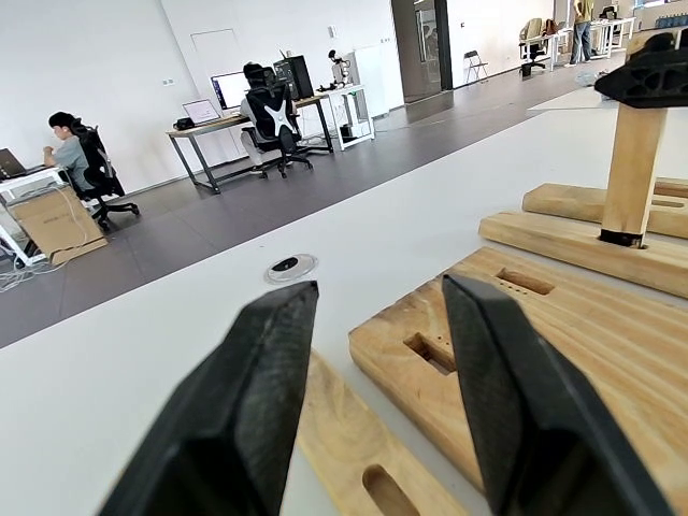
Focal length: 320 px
The photo places the spot at [81, 367] at a depth of 301 mm.
The camera is separated from the spot at [326, 242] by 425 mm.
Going straight from the spot at [260, 285] to the spot at [621, 275] covers 333 mm.
Going straight from the spot at [348, 474] to the spot at [486, 326] covers 111 mm.
Seen from the camera, the spot at [260, 285] lies further off than the spot at [486, 326] by about 300 mm.
In the depth comparison of the spot at [348, 474] and the spot at [621, 275], the closer one is the spot at [348, 474].
Measured from the camera, the spot at [111, 407] is 250 mm away.
